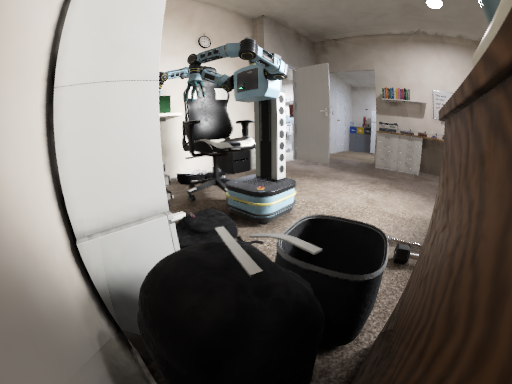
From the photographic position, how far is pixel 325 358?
434 millimetres

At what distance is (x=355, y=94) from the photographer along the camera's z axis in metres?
6.209

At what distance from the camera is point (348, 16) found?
96.25 inches

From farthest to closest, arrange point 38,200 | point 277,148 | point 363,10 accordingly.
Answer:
point 363,10 → point 277,148 → point 38,200

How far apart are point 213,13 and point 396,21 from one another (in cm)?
332.0

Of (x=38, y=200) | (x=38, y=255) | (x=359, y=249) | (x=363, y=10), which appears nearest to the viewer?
(x=38, y=255)

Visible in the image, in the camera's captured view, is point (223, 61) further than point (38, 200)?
Yes

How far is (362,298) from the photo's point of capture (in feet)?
1.283

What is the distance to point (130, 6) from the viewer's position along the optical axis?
0.242 m

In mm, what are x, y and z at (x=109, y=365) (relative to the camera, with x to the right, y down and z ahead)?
(-211, 250, 157)

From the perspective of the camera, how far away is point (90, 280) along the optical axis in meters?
0.357

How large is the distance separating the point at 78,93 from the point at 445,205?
0.644m

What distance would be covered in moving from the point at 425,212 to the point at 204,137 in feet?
7.382

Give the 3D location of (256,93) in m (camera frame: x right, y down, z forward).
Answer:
(0.003, -0.611, 1.154)

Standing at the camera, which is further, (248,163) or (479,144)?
(248,163)

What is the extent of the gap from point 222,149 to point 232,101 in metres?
1.888

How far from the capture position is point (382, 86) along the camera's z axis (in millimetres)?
3282

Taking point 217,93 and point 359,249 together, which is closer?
point 359,249

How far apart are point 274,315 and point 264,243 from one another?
94.2 cm

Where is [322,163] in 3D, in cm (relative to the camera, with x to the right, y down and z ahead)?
(130.5, -55.9, 379.7)

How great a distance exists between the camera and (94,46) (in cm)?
22.9

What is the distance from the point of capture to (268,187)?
51.80 inches

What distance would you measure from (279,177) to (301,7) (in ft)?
10.636
